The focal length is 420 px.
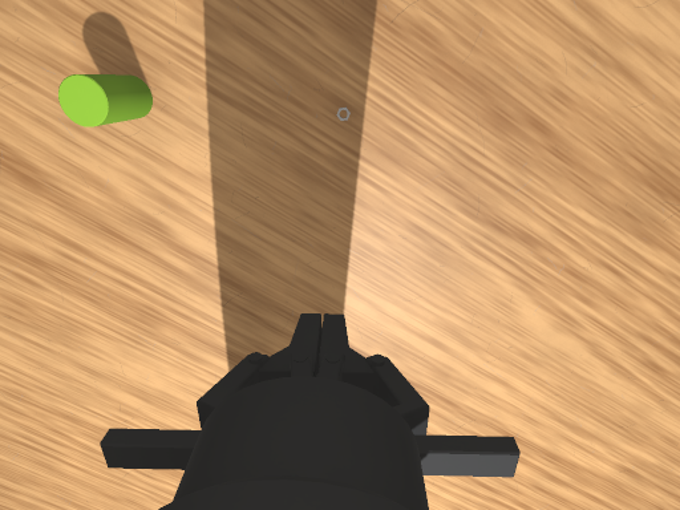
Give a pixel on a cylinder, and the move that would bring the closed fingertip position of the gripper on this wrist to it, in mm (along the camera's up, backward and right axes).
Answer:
(104, 98), offset (132, -105, -149)

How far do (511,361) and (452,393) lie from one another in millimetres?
71

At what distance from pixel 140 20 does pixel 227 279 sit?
22.4 cm

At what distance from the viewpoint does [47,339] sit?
435 mm

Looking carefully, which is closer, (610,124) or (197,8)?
(197,8)

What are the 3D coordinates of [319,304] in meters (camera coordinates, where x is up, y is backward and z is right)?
(-0.049, -0.408, -0.020)

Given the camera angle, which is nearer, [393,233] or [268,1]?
[268,1]

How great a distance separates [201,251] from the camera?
39.0 cm

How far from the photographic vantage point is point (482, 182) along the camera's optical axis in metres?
0.356

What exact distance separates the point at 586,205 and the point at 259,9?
1.023 ft

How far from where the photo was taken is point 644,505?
502 millimetres

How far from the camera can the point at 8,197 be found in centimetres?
37.5

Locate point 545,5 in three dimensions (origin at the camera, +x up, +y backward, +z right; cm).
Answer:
(18.2, -30.4, 15.0)

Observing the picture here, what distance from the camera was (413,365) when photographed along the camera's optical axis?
43.3 centimetres

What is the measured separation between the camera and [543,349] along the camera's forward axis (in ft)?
1.378

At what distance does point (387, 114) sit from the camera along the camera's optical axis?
33.7cm

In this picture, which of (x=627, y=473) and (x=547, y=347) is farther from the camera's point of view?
(x=627, y=473)

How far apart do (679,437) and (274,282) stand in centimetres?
47.6
